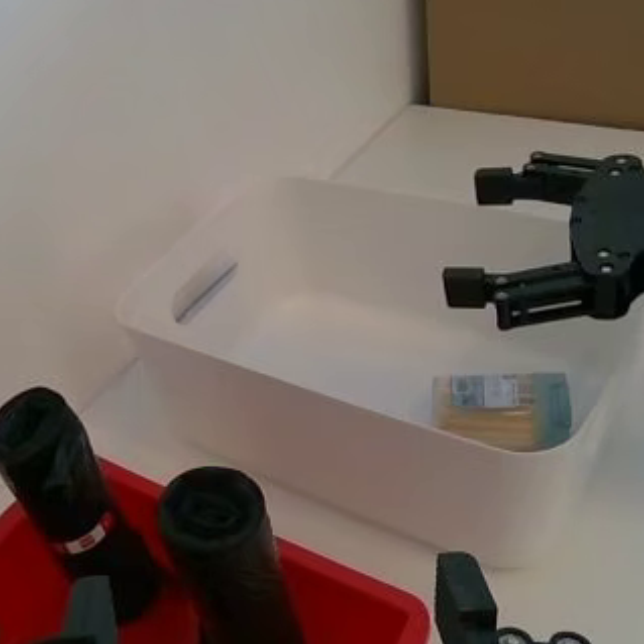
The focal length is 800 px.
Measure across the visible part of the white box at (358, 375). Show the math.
True size ≈ 21.7 cm
Edges: (311, 494), (429, 198)
Size in pixels = √((429 − 311)² + (494 − 198)²) = 319 px
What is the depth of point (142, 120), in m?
0.597
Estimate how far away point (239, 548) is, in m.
0.309
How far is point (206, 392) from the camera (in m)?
0.496
